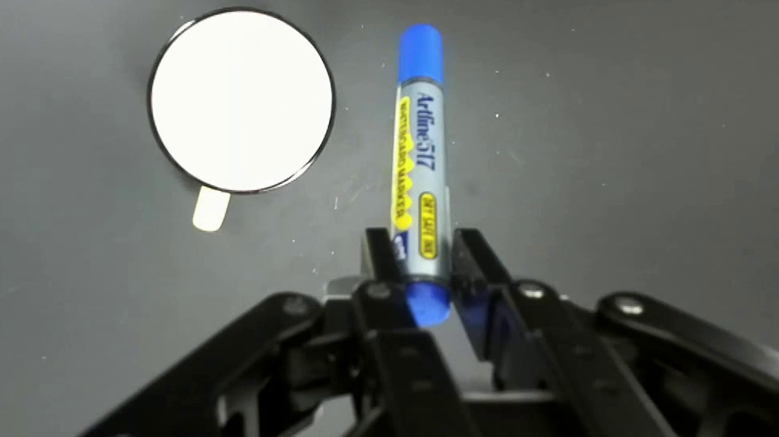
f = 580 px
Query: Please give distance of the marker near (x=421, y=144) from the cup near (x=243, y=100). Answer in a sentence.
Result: The marker near (x=421, y=144) and the cup near (x=243, y=100) are 122 mm apart.
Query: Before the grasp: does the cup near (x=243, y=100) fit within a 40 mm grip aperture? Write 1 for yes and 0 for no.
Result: 0
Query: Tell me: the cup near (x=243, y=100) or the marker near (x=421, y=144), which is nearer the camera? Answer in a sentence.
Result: Of the two, the cup near (x=243, y=100) and the marker near (x=421, y=144), the one nearest the camera is the marker.
